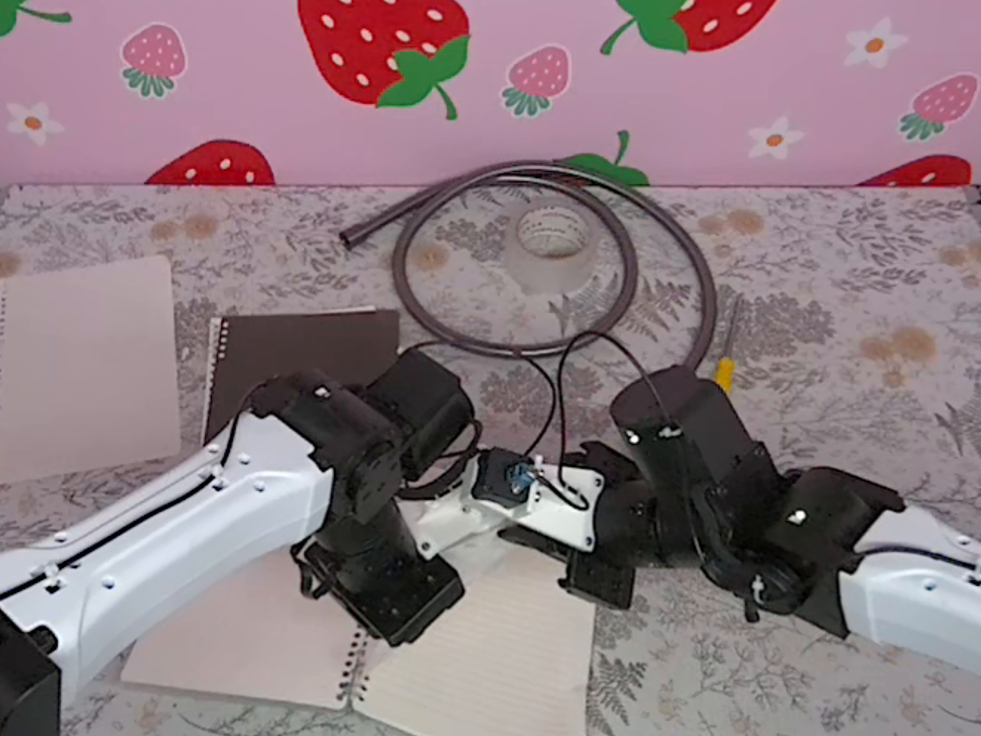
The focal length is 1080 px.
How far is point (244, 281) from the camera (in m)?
1.165
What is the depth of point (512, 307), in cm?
114.2
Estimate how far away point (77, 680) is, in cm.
46.8
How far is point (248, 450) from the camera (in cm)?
56.8
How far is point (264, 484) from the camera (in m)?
0.552
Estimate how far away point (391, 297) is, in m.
1.149
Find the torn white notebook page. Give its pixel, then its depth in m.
(85, 359), 1.096 m
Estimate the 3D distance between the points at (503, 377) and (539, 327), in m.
0.076
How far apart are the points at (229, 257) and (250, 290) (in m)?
0.052
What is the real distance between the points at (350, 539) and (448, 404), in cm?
10.5
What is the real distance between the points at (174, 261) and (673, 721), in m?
0.683
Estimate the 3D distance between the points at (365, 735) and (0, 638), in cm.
46.6
